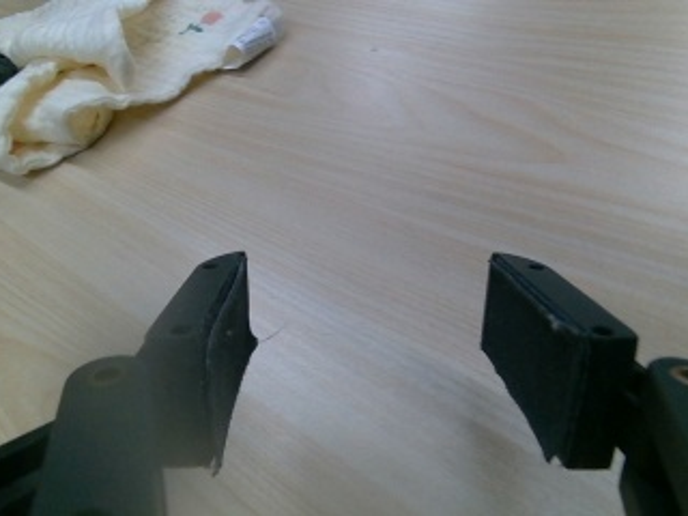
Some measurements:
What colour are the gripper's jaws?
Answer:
The gripper's jaws are black.
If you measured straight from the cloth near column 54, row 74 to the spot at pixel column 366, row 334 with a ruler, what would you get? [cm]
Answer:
I get 22.2cm.
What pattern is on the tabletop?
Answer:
Light wood grain
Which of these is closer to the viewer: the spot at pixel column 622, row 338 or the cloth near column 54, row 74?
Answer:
That's the spot at pixel column 622, row 338.
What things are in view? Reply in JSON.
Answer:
["cloth", "table", "gripper jaws"]
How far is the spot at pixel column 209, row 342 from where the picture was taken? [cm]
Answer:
I'd say 6.8cm.
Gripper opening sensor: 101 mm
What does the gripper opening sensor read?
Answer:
The gripper opening sensor reads 101 mm.
